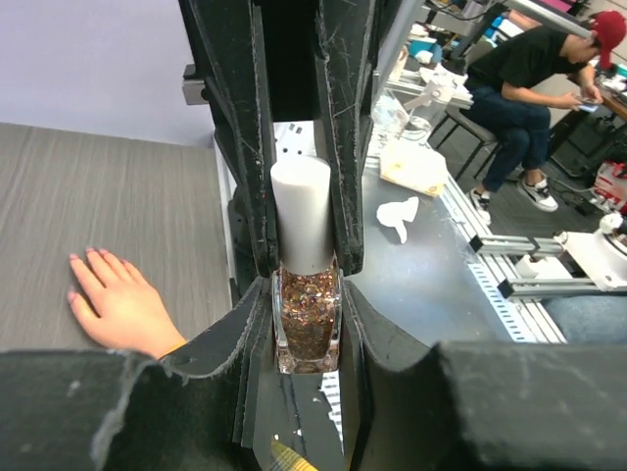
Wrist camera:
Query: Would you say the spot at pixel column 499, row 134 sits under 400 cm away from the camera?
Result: Yes.
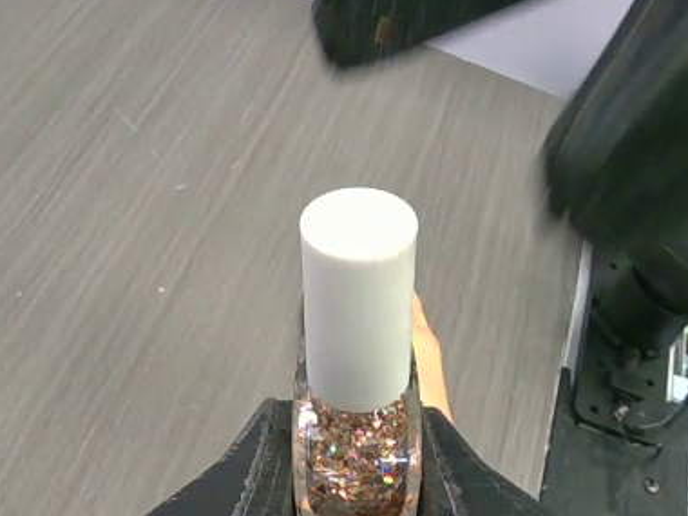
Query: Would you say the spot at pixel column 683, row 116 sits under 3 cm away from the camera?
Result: No.
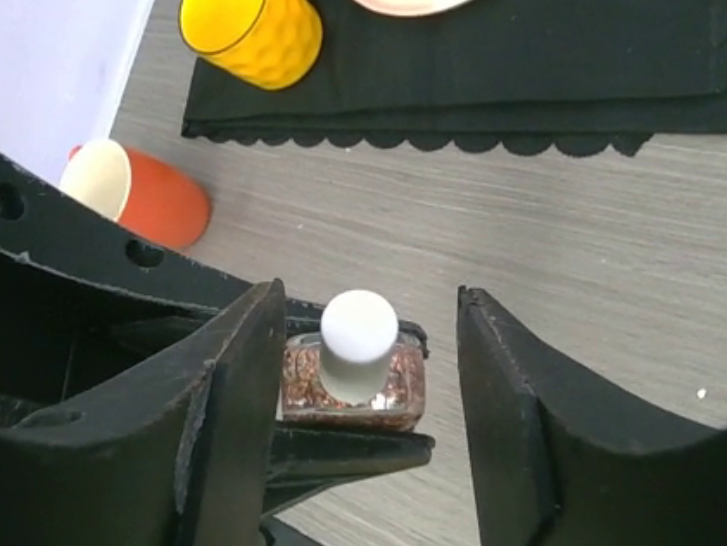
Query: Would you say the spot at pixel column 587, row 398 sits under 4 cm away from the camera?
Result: No.
